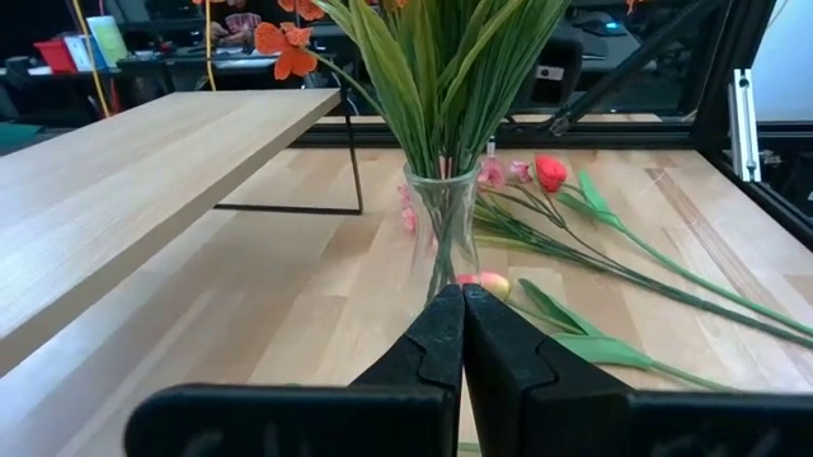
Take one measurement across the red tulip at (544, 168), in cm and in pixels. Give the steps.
True size ≈ 4.6 cm
Edges: (534, 158), (560, 184)
Apparent size = √((560 - 534)² + (184 - 158)²) = 37 px
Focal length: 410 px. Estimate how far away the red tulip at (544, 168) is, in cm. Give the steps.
Depth = focal length · true size / apparent size = 410 · 4.6 / 37 = 51.0 cm
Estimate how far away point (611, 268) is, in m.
0.376
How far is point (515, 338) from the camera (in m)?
0.073
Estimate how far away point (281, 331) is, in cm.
33.6
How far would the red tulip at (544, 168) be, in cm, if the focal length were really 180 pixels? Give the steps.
Depth = focal length · true size / apparent size = 180 · 4.6 / 37 = 22.4 cm
